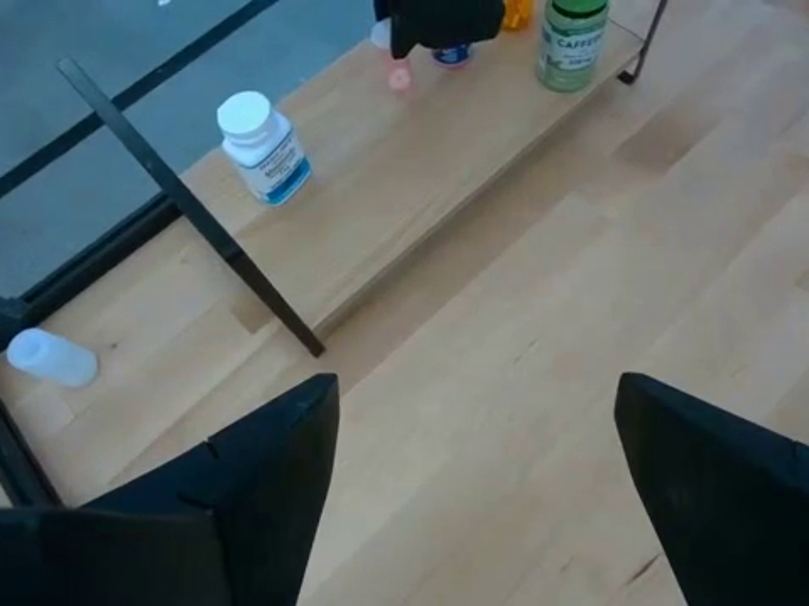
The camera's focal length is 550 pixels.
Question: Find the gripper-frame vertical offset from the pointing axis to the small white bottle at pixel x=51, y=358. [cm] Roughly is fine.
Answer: 12 centimetres down

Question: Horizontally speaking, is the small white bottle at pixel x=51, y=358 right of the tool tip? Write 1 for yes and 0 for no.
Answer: 0

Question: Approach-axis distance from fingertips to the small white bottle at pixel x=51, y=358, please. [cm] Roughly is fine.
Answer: around 28 centimetres

